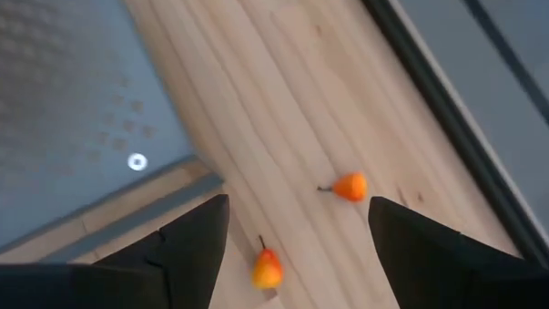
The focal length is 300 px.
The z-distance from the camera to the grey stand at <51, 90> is 17 cm.
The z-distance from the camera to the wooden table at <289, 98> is 33 cm.
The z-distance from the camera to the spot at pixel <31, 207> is 16 cm.
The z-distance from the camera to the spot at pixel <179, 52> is 34 cm.
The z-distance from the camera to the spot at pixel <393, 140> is 33 cm.
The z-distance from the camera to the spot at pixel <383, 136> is 33 cm.
